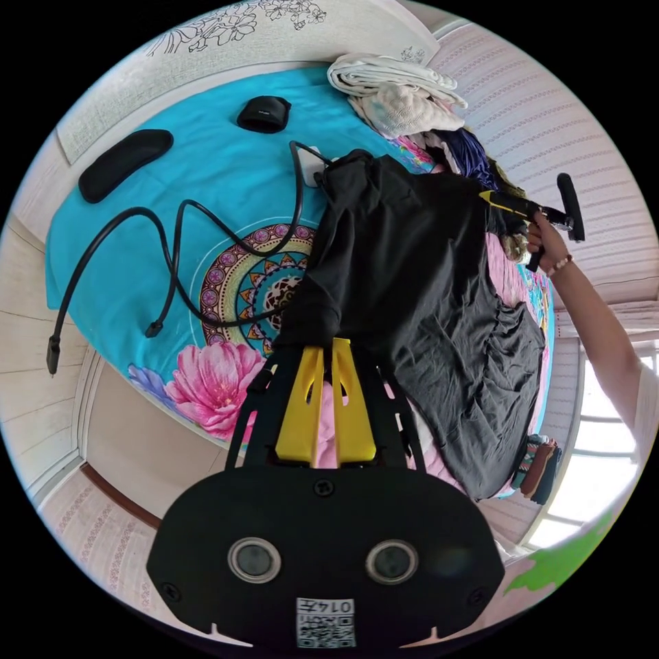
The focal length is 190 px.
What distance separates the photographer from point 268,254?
21.0cm

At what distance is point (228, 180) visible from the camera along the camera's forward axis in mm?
194

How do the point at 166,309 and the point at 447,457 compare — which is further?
the point at 447,457

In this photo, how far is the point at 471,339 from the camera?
37.1cm

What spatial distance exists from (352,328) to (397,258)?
5.77 inches

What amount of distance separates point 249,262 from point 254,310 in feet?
0.201

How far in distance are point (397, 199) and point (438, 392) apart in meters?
0.370

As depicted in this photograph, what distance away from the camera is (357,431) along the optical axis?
0.069 m

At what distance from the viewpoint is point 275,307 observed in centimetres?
22.0

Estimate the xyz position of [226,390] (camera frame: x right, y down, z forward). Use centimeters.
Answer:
(-12.5, 6.4, 19.9)

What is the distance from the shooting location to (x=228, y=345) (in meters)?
0.201

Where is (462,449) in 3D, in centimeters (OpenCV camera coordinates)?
(30.6, 27.0, 34.9)

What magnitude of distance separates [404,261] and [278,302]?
0.715ft

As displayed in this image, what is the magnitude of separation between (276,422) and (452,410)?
37.8cm

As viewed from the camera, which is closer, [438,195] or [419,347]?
[419,347]

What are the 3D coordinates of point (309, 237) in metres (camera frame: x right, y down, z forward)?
(-0.033, -0.132, 0.238)

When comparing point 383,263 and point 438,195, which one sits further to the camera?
point 438,195

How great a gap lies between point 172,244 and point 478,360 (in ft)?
1.923

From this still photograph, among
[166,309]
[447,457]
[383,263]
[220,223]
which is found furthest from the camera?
[447,457]

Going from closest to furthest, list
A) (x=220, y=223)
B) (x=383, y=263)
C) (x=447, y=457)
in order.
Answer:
(x=220, y=223), (x=383, y=263), (x=447, y=457)

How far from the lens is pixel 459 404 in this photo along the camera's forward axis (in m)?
0.333

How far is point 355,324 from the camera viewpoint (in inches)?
10.35

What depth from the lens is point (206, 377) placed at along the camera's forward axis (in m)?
0.191
